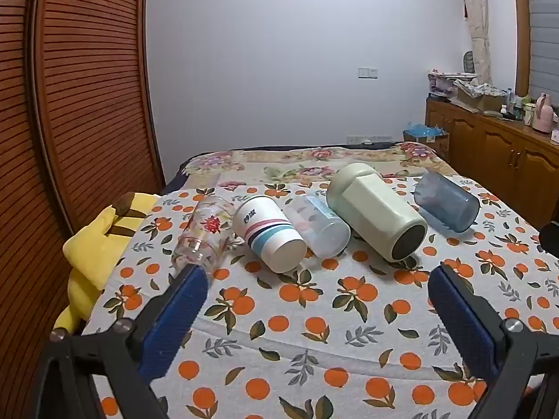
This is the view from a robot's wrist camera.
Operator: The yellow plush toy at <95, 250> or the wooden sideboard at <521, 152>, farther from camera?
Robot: wooden sideboard
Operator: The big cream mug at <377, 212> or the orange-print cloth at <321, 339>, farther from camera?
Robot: big cream mug
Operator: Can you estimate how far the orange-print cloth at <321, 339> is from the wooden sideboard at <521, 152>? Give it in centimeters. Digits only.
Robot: 163.7
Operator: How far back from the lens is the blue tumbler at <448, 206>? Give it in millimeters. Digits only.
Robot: 382
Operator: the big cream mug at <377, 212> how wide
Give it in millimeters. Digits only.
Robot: 75
